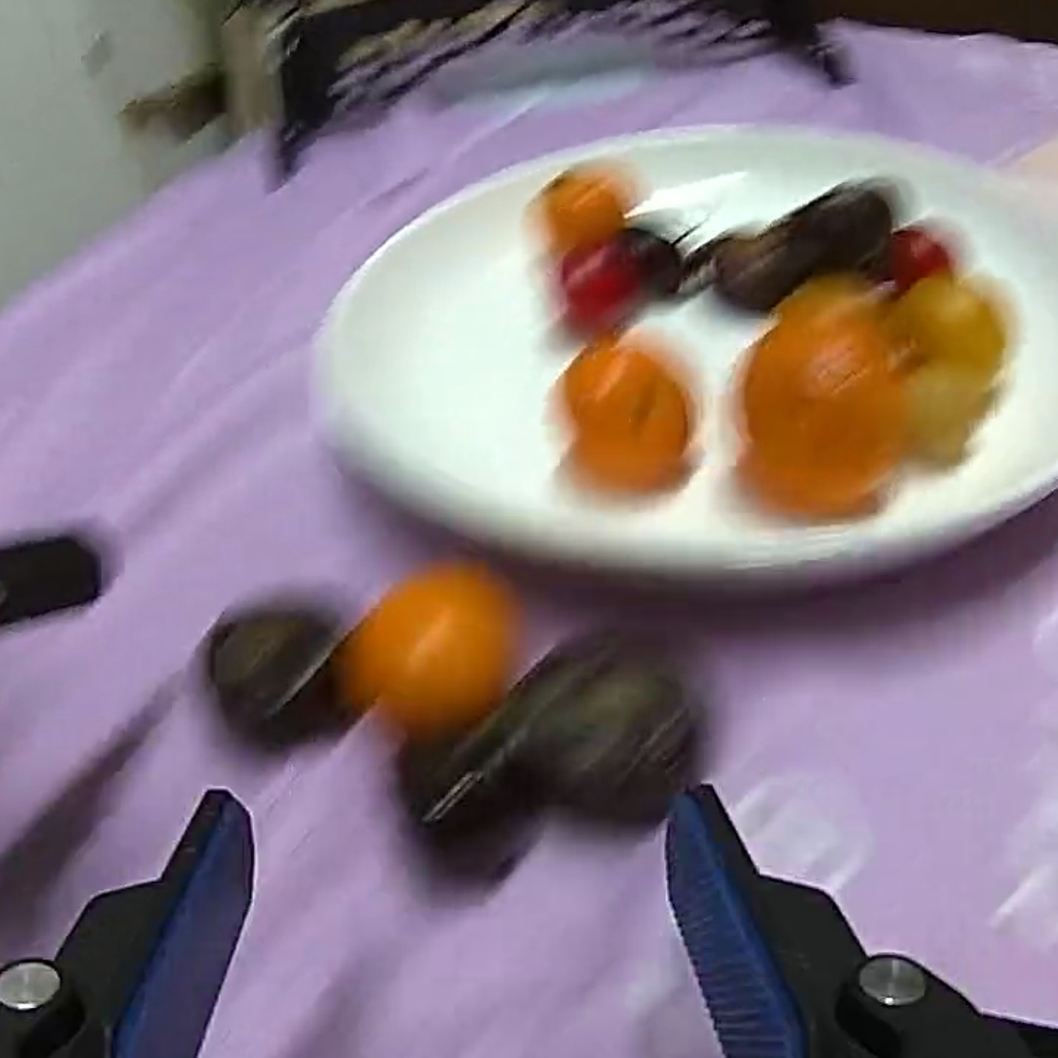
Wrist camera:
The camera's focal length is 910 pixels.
Question: If the image were flipped vertically, which would be further left, the orange fruit near (432, 657) or the dark round fruit near (269, 663)?
Answer: the dark round fruit

Question: Which side edge of the image is the orange fruit near (432, 657) not nearer to than the dark round fruit near (269, 663), right or left?
Answer: left

